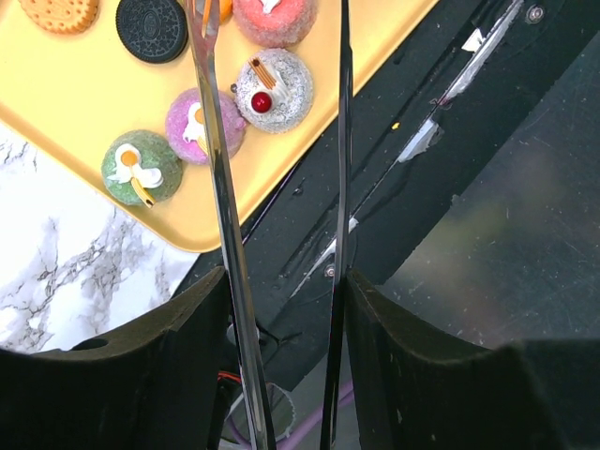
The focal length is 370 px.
Input: How far back from the lens is the red cherry @ (261, 102) (millimeters)?
Output: roughly 233 mm
Input: Looking at this photo, what's the depth of the spot at (112, 265) (millimeters)?
Output: roughly 318 mm
Input: Let me know the depth of the pink-frosted cupcake @ (277, 14). (in millimeters)
Output: roughly 226 mm
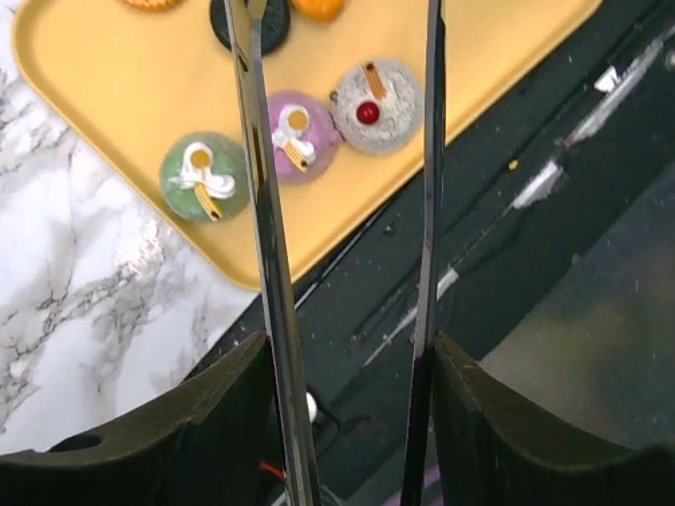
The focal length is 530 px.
Input: How far back from the lens is the purple cupcake @ (297, 138) (millimeters)?
Output: roughly 303 mm
Input: Looking at this photo, what's the depth of the grey cupcake @ (375, 105) (millimeters)?
Output: roughly 296 mm
Input: Let me know the depth of the yellow tray @ (117, 85). (in millimeters)
Output: roughly 332 mm
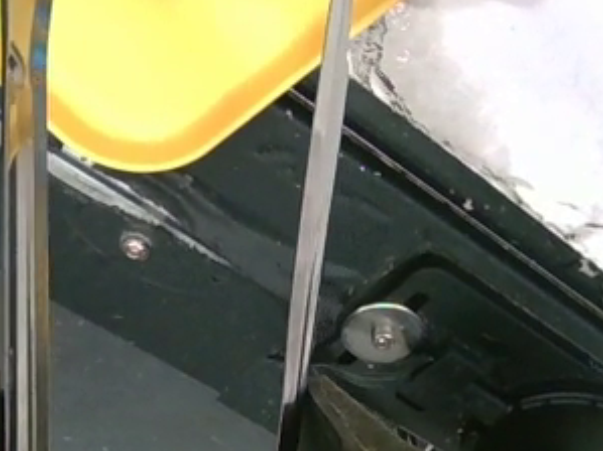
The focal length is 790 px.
Input: How far back from the lens is the spot at (160, 262) (millimeters)?
Output: roughly 293 mm
Input: Looking at this photo, what's the depth of the spot at (418, 329) (millimeters)?
Output: roughly 305 mm
Input: Let me know the depth of the spot at (577, 353). (in millimeters)
Output: roughly 312 mm
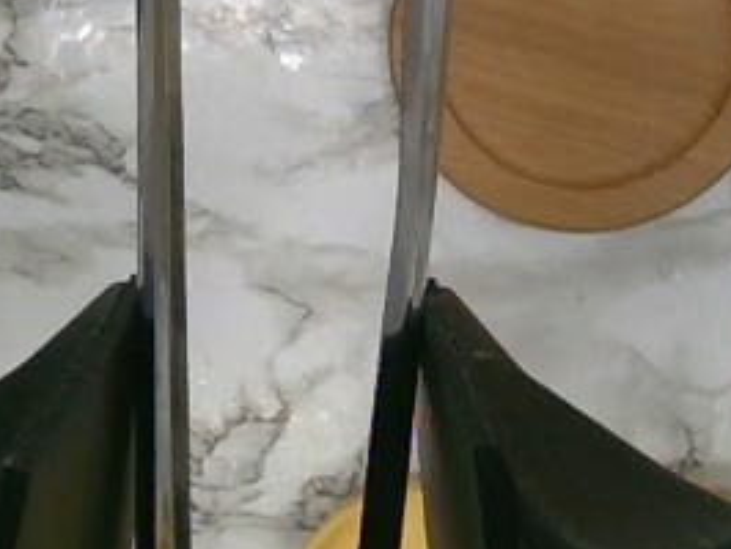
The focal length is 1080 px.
Input: How far back from the lens is the spot at (1, 223) (millimeters)?
Output: roughly 284 mm
Input: Looking at this photo, what's the depth of the spot at (254, 72) (millimeters)?
Output: roughly 266 mm
Input: Let me know the depth of the spot at (504, 443). (in millimeters)
Output: roughly 92 mm
